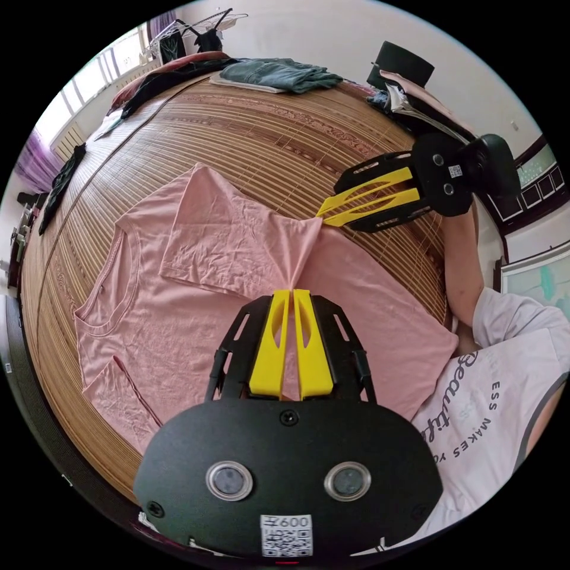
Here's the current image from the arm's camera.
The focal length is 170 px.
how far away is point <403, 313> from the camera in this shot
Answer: 40 cm
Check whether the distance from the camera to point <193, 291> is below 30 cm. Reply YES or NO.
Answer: NO
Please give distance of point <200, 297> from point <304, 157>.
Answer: 51 cm
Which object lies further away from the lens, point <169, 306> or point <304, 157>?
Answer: point <304, 157>
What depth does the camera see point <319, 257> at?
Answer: 40 cm
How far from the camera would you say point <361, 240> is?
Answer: 42 cm
